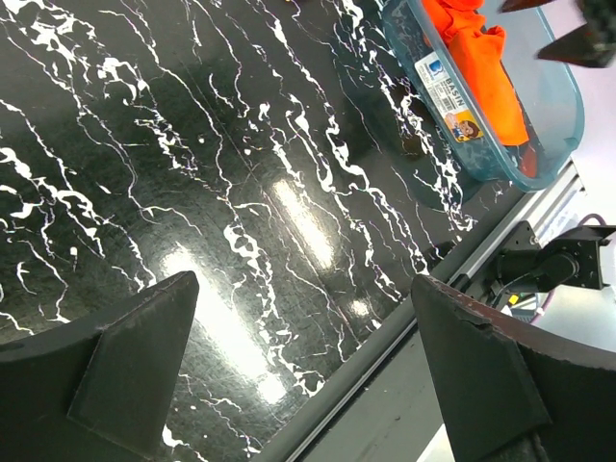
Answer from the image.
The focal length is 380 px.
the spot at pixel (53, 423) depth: 6.7 cm.
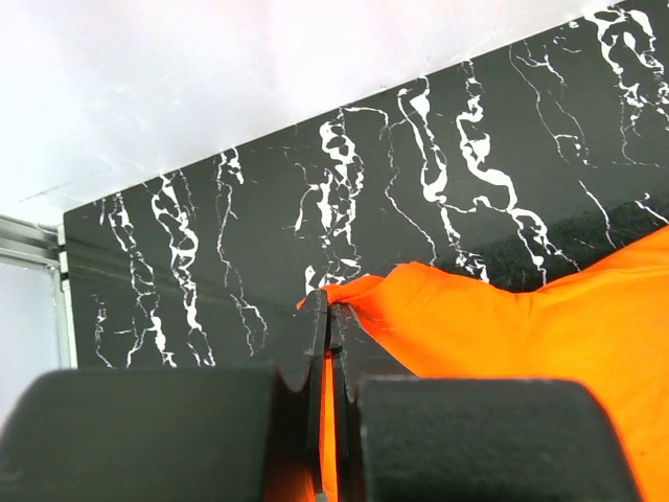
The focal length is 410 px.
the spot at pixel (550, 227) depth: 29.3 cm.
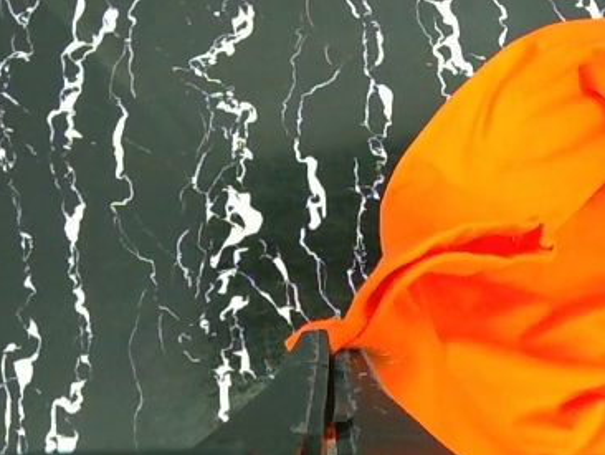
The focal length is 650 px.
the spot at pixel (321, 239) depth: 44.4 cm.
